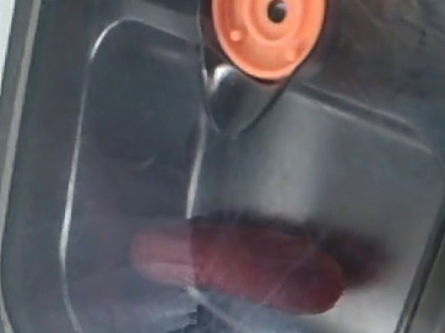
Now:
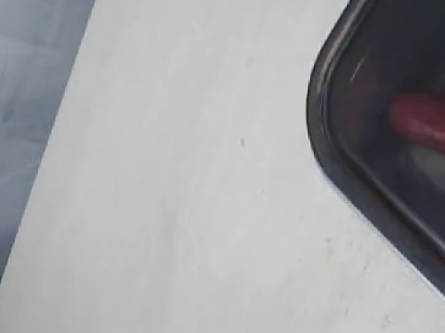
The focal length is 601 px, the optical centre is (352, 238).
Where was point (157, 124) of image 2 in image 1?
out of view
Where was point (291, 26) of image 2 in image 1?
hidden
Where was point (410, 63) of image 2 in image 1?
[139, 188]
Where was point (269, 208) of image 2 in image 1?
out of view
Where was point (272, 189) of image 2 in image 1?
out of view
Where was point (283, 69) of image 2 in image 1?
hidden
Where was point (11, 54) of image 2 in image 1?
out of view
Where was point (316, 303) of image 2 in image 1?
out of view
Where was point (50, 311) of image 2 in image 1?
out of view
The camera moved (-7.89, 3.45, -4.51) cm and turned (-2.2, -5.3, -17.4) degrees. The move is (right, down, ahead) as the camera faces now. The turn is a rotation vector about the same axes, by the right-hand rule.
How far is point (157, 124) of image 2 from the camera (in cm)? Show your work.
In image 1: out of view, so can't triangulate
Estimated depth ~ 45.7 cm
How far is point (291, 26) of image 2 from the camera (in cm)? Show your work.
In image 1: hidden, so can't triangulate
Estimated depth ~ 37.1 cm
